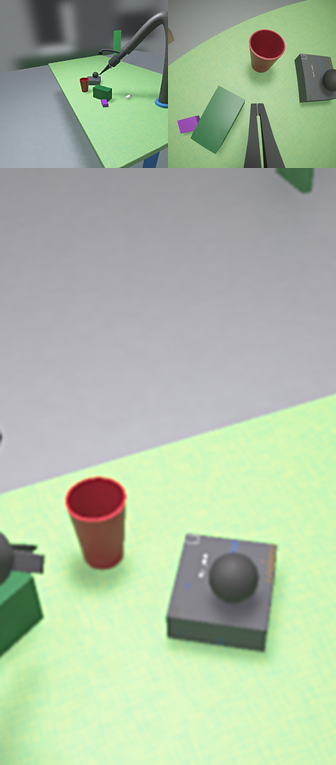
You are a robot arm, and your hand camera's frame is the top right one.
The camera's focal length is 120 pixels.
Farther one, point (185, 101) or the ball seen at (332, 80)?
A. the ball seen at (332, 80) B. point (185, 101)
B. point (185, 101)

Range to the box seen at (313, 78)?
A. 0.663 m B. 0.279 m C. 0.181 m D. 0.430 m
B. 0.279 m

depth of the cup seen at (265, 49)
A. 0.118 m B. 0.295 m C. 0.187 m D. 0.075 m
B. 0.295 m

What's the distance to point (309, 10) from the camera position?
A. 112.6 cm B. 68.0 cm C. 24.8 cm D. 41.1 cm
D. 41.1 cm

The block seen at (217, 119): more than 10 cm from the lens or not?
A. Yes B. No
A. Yes

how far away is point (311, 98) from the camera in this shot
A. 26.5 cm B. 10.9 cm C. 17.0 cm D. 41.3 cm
A. 26.5 cm

